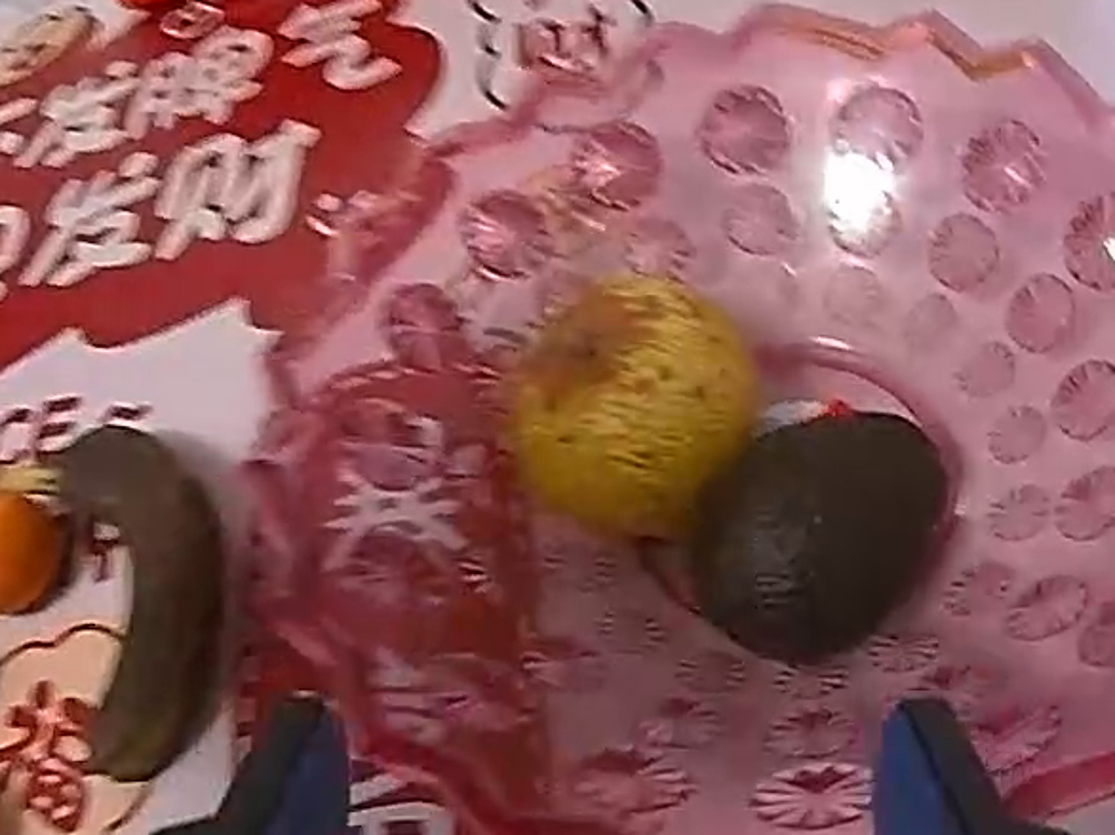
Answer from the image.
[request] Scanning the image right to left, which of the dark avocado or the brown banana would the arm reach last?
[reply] the brown banana
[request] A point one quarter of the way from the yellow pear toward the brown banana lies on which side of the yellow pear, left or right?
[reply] left
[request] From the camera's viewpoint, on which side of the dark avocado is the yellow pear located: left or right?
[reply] left
